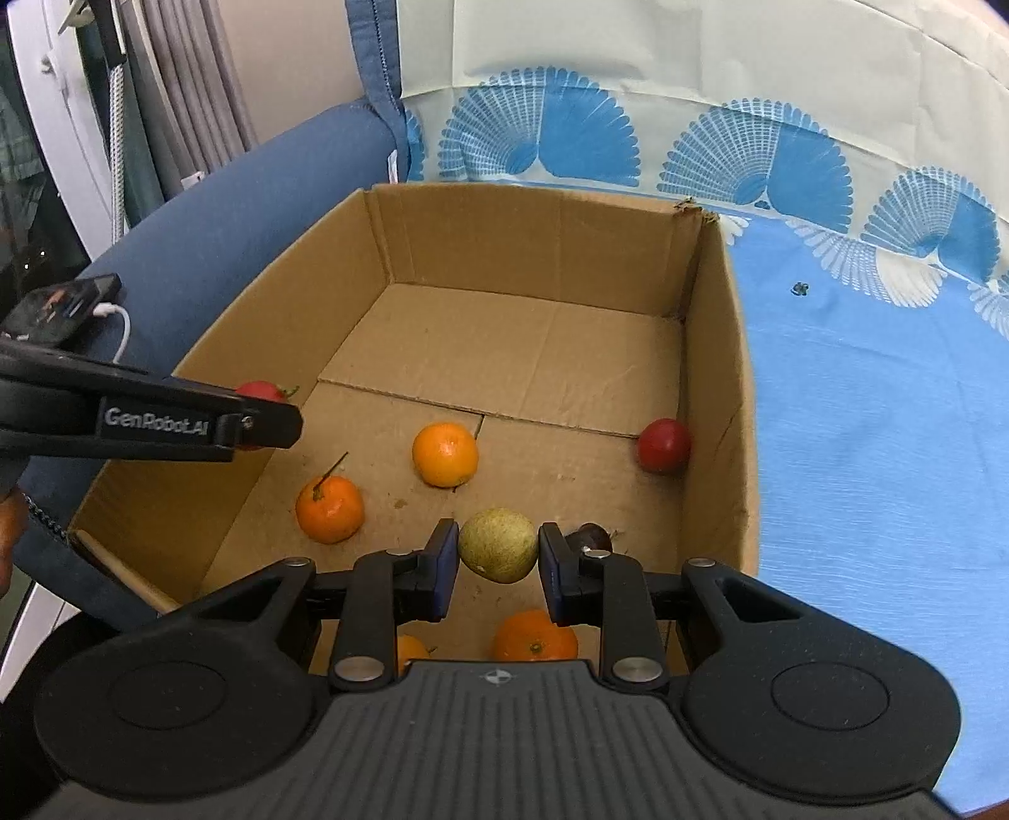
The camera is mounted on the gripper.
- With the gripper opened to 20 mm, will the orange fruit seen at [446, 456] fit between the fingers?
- no
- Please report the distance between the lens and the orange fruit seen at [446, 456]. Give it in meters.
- The camera is 0.268 m from the orange fruit seen at [446, 456].
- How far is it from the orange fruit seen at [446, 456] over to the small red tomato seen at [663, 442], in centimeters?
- It's about 12.6 cm.
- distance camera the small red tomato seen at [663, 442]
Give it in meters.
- Roughly 0.262 m.
